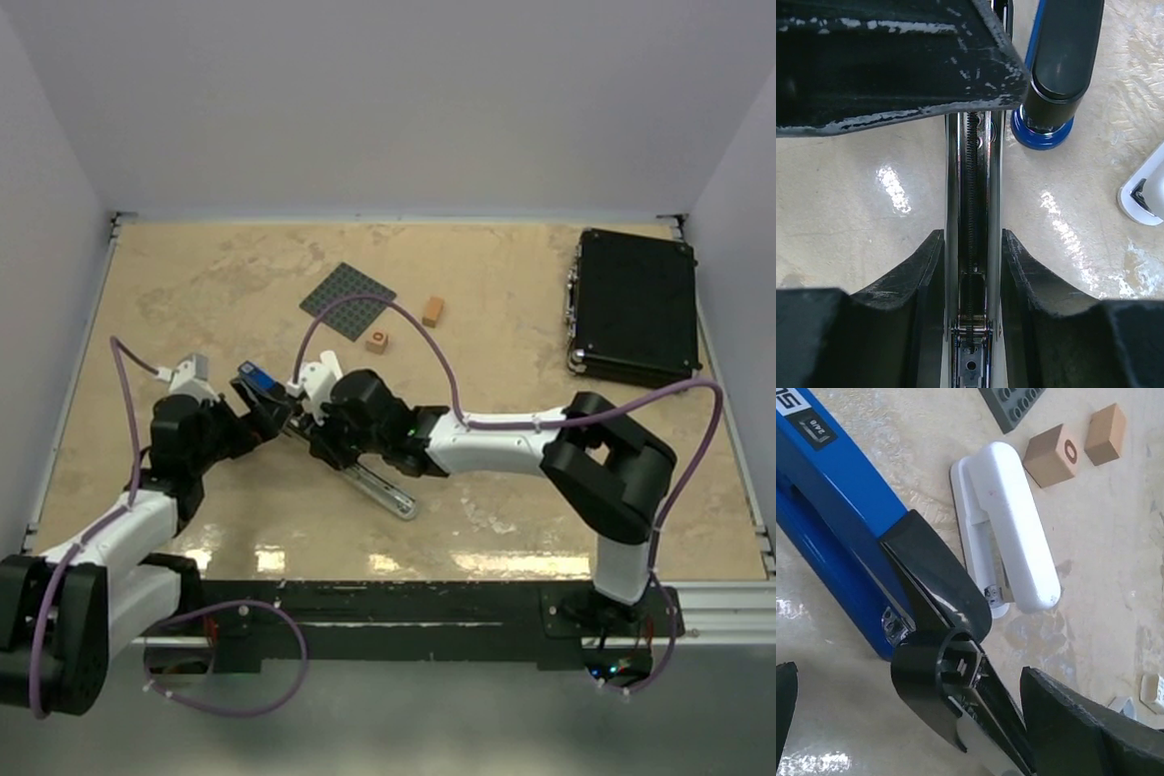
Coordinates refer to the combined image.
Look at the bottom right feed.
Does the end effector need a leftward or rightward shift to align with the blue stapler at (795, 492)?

left

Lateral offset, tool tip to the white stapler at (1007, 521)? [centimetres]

right by 5.4 cm

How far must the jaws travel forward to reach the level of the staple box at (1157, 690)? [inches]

roughly 5.1 in

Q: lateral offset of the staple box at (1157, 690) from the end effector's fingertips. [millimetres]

right by 256 mm

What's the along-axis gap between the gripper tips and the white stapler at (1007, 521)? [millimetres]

roughly 105 mm

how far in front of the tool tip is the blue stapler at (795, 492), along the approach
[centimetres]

roughly 6.9 cm

